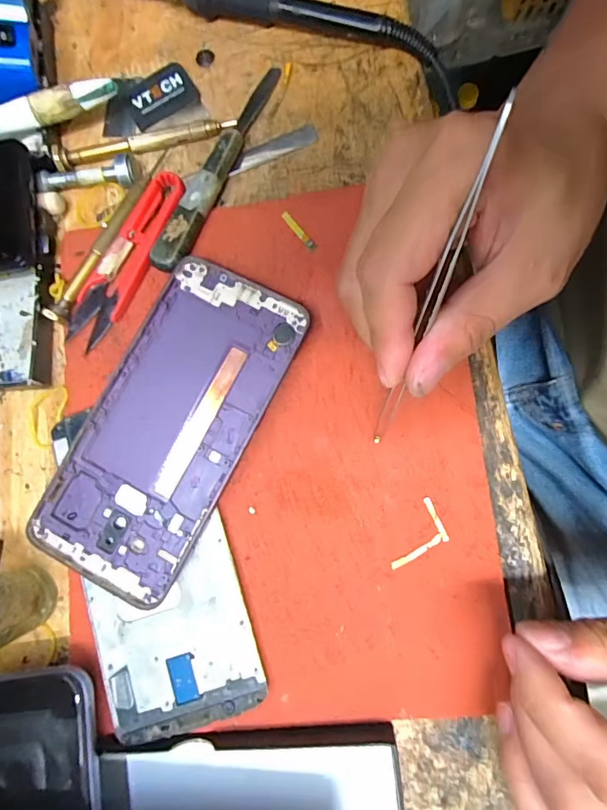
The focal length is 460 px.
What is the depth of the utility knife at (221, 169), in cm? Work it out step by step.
Edge pixels: (277, 67), (159, 269)
Actual span parallel to the image plane ≈ 12.4 cm
Span in pixels = √((277 - 159)² + (269 - 67)²) = 234 px
Depth = focal length · actual span / span in pixels = 460 · 12.4 / 234 = 24.4 cm
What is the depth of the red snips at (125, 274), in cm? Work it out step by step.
Edge pixels: (173, 173), (71, 338)
Actual span parallel to the image plane ≈ 10.1 cm
Span in pixels = √((173 - 71)² + (338 - 173)²) = 194 px
Depth = focal length · actual span / span in pixels = 460 · 10.1 / 194 = 23.9 cm
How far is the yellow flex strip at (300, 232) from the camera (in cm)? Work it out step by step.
Edge pixels: (282, 213), (314, 249)
Actual span parallel to the image plane ≈ 2.5 cm
Span in pixels = √((314 - 282)² + (249 - 213)²) = 48 px
Depth = focal length · actual span / span in pixels = 460 · 2.5 / 48 = 24.0 cm
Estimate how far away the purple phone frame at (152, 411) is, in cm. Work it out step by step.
Edge pixels: (255, 283), (90, 581)
Actual span parallel to the image plane ≈ 16.3 cm
Span in pixels = √((255 - 90)² + (581 - 283)²) = 341 px
Depth = focal length · actual span / span in pixels = 460 · 16.3 / 341 = 22.0 cm
